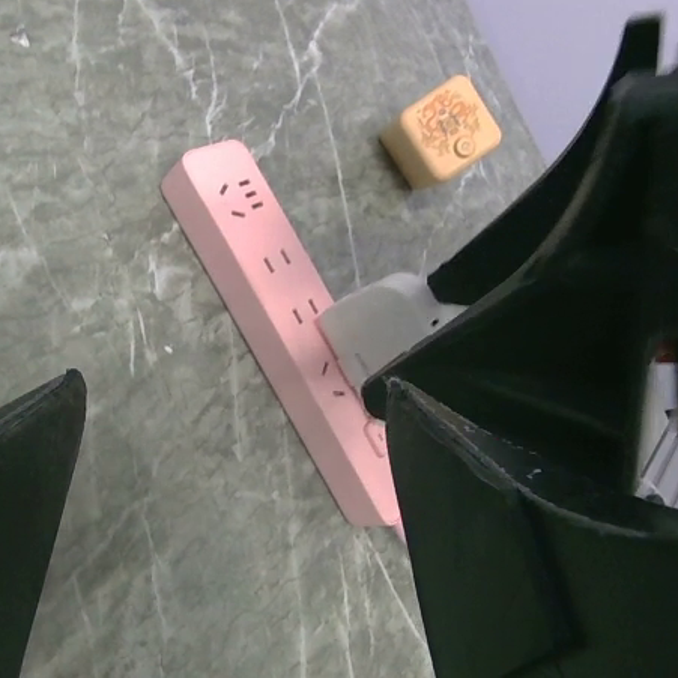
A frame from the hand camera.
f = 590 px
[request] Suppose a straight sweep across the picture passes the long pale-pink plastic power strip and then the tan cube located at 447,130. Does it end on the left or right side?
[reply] right
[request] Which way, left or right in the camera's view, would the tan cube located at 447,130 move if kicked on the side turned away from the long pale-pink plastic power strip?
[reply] left
